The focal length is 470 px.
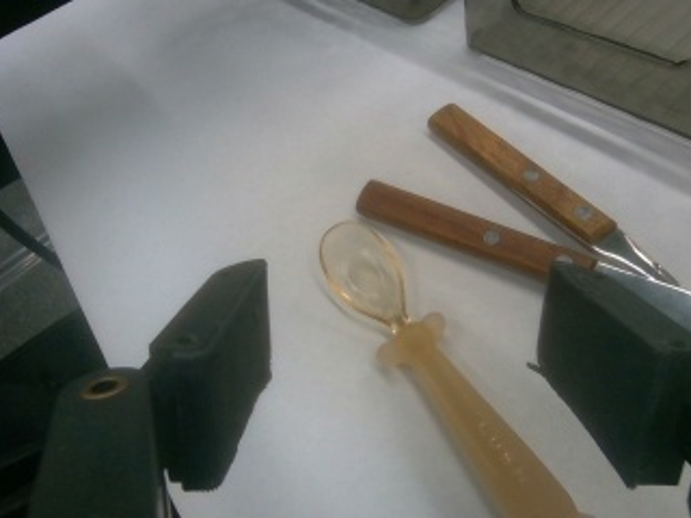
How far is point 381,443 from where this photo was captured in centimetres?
15.8

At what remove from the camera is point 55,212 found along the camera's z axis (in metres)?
0.27

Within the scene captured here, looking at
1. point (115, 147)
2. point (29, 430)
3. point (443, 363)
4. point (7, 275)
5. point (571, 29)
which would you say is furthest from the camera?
point (7, 275)

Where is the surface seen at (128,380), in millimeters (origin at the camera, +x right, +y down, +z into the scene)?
(-31, 17, 68)

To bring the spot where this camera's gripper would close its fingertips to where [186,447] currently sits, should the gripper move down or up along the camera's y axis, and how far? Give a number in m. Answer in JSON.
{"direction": "down", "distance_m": 0.022}

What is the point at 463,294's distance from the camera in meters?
0.18

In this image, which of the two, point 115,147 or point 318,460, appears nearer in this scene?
point 318,460

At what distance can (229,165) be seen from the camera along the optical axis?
0.25 m

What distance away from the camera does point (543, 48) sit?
0.701 feet

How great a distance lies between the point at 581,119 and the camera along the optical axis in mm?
209

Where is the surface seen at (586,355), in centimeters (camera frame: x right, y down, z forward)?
(4.3, 1.7, 8.2)

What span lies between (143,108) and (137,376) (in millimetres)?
276

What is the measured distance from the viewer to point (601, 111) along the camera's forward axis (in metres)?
0.21

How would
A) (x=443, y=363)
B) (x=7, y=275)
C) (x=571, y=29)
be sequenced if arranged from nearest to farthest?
(x=443, y=363) < (x=571, y=29) < (x=7, y=275)

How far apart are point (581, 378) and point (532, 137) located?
15.6 cm

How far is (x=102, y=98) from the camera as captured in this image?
1.049 ft

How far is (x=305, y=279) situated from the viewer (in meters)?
0.20

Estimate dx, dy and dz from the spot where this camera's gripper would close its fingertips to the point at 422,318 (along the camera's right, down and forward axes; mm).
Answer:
(16, 16, 66)

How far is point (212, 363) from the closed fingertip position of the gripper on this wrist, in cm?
5.5

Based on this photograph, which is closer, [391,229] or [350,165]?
[391,229]

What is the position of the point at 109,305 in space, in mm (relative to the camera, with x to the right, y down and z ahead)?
(-109, 21, 220)

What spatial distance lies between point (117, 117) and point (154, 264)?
0.431ft

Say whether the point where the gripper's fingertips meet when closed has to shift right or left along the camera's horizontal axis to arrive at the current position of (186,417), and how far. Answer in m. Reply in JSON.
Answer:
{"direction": "left", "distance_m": 0.036}

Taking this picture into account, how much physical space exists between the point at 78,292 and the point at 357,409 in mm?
151

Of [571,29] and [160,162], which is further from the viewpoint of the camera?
[160,162]

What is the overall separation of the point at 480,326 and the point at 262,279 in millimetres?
103
